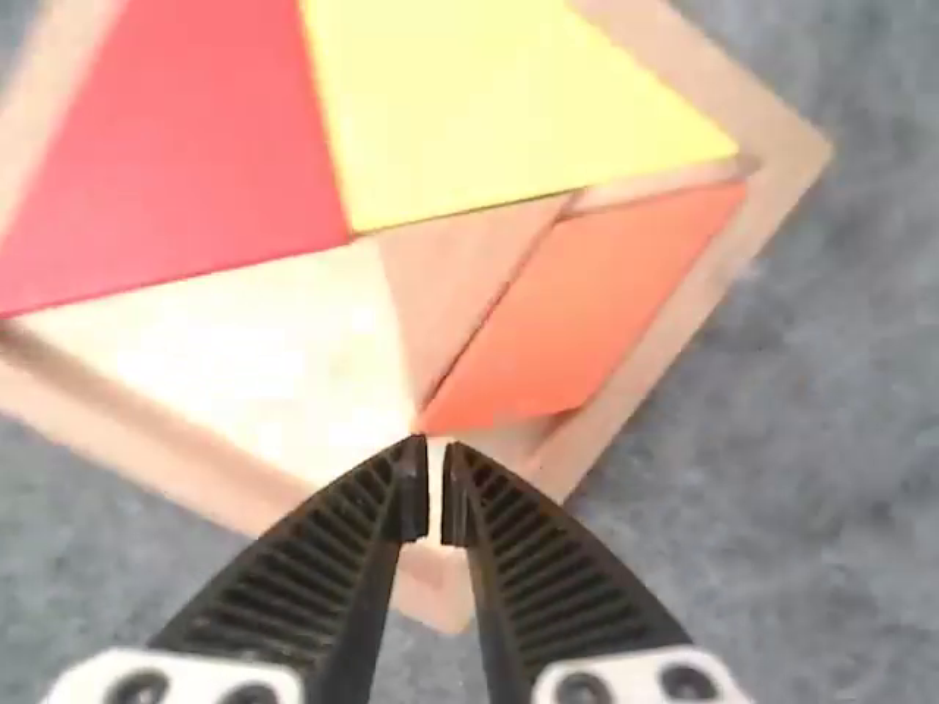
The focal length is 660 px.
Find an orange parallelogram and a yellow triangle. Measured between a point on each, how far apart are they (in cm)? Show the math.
Orange parallelogram: at (587, 308), depth ≈ 12.6 cm
Yellow triangle: at (484, 103), depth ≈ 11.4 cm
Offset in the image plane ≈ 4.0 cm
Depth offset = 12.6 − 11.4 = 1.2 cm
Straight-line distance = √(offset in the image plane² + depth offset²) = √(4.0² + 1.2²) = 4.2 cm
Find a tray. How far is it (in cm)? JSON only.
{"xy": [778, 147], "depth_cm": 12.1}
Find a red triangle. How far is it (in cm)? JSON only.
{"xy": [178, 147], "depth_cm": 11.2}
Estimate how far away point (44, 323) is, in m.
0.12
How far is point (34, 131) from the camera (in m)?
0.11
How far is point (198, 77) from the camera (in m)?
0.11
